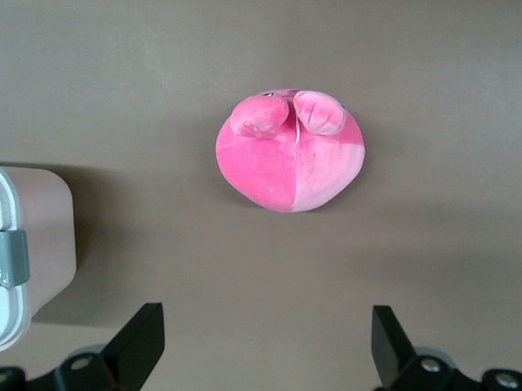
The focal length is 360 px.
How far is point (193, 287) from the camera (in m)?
0.56
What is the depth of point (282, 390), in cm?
59.1
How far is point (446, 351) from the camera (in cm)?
56.7
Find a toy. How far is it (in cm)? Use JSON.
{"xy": [289, 145], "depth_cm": 37.1}
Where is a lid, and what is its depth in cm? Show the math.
Location: (15, 309)
Edges: (15, 187), (15, 342)
Apparent size = 342 − 187 = 155 px
True size ≈ 19.0 cm
Depth = focal length × true size / apparent size = 360 × 19.0 / 155 = 44.1 cm
